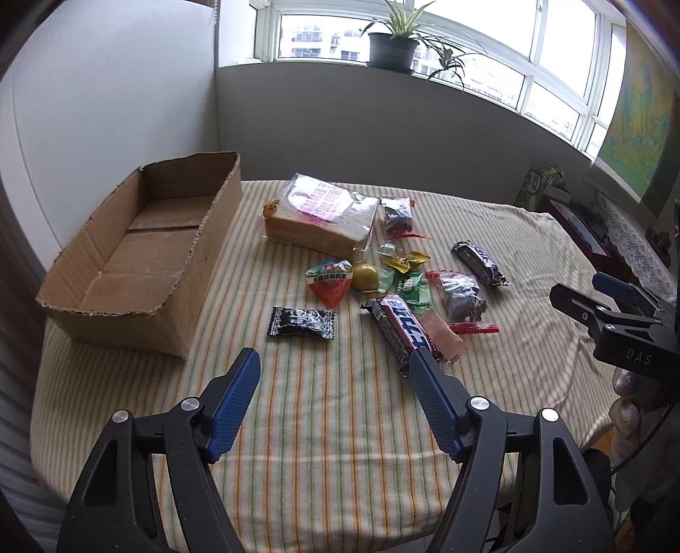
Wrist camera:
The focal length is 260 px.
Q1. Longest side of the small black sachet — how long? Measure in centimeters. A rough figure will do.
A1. ~5 cm.

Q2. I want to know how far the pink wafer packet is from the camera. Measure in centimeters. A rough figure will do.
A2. ~20 cm.

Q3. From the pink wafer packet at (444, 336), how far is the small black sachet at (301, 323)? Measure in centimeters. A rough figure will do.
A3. ~12 cm.

